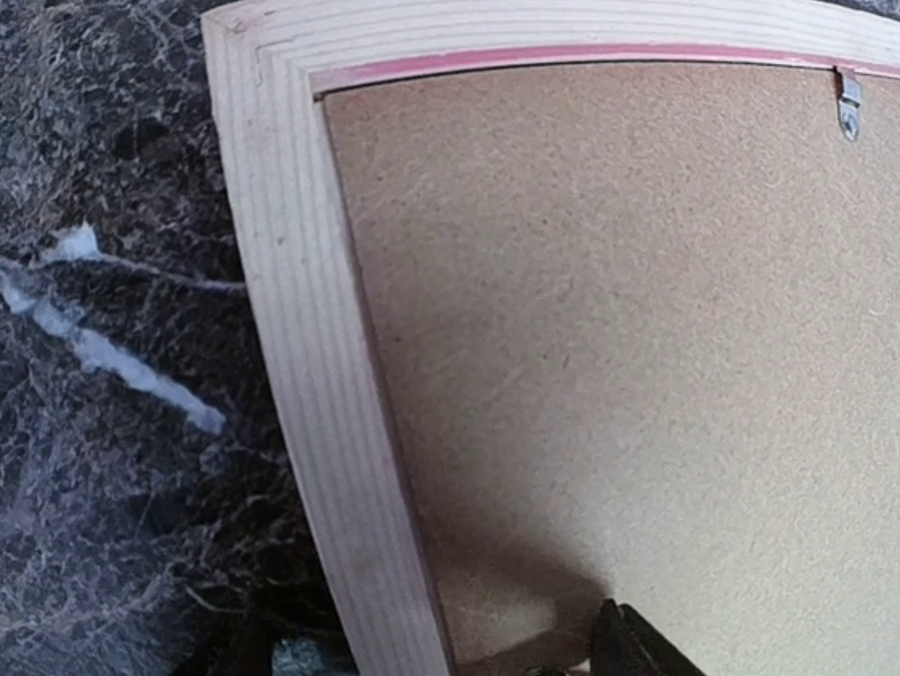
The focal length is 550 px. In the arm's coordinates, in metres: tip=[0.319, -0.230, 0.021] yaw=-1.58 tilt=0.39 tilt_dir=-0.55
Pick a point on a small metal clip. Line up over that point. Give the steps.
Small metal clip: at (847, 85)
Going straight down, the gripper lands at: (432, 640)
Error right in the picture: about 0.107 m
Error up in the picture: about 0.115 m
Picture right, in the arm's axes = (cos(yaw), sin(yaw)) = (cos(-1.58), sin(-1.58)) = (-0.009, -1.000)
Picture up, in the arm's axes = (-sin(yaw), cos(yaw)) = (1.000, -0.009)
Move = error right * picture right + error up * picture up = 0.107 * (-0.009, -1.000) + 0.115 * (1.000, -0.009) = (0.114, -0.108) m
New position = tip + move = (0.319, -0.230) + (0.114, -0.108) = (0.433, -0.338) m
Distance to move = sqrt(0.114^2 + (-0.108)^2) = 0.157 m
Lined up to begin with (within 0.02 m)? 0.157 >= 0.02, so no
